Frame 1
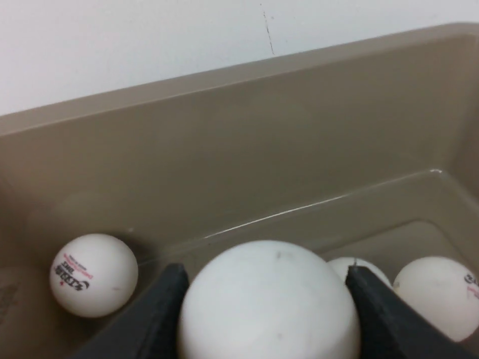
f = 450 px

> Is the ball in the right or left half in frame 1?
left
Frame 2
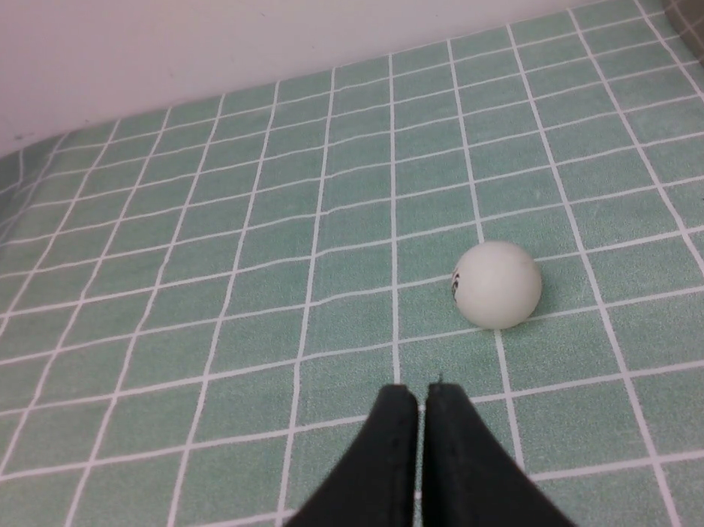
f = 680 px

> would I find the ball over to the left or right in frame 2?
right
